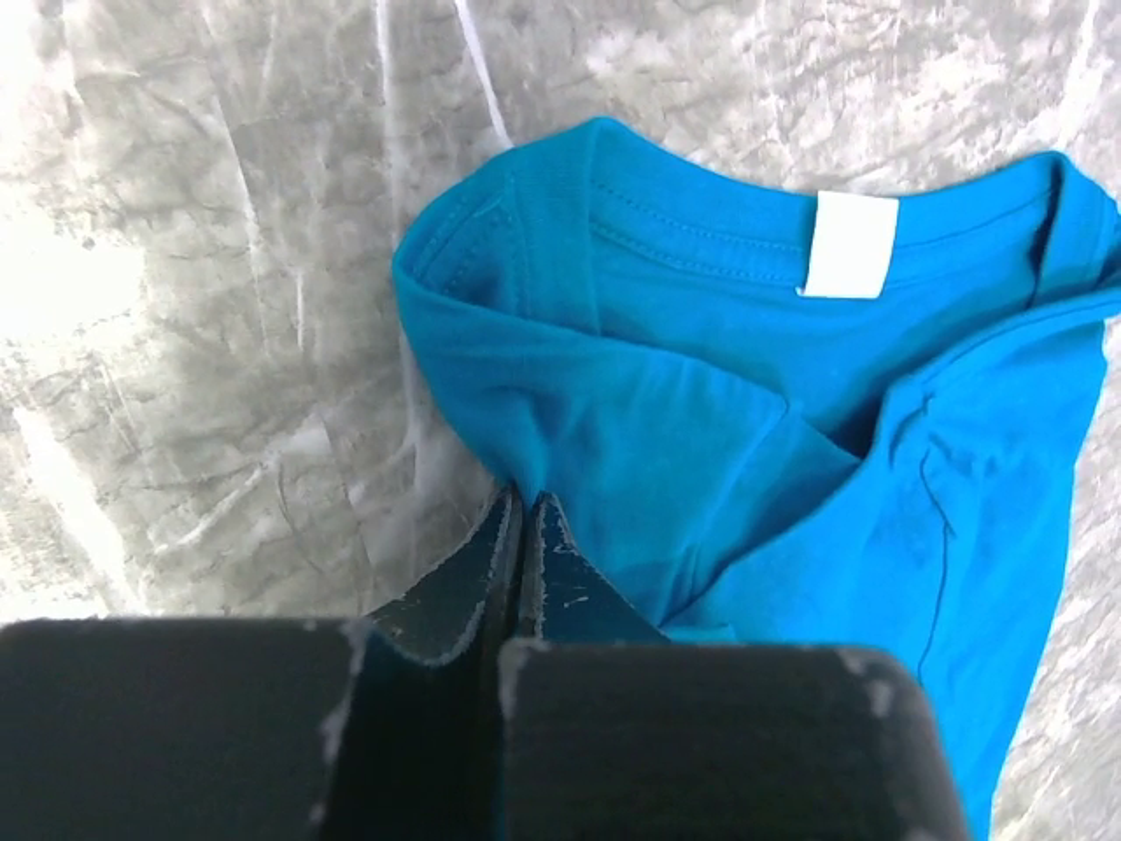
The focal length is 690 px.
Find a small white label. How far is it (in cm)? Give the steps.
Pixel: (853, 226)
Endpoints: (840, 297), (860, 195)
Apparent size = √((860 − 840)² + (297 − 195)²) = 104 px
True size ≈ 2.4 cm
Depth = focal length × true size / apparent size = 690 × 2.4 / 104 = 15.9 cm
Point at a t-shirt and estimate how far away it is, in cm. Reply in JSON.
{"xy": [780, 463], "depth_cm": 17.7}
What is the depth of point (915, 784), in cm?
3.0
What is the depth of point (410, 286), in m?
0.127
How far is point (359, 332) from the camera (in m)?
0.131
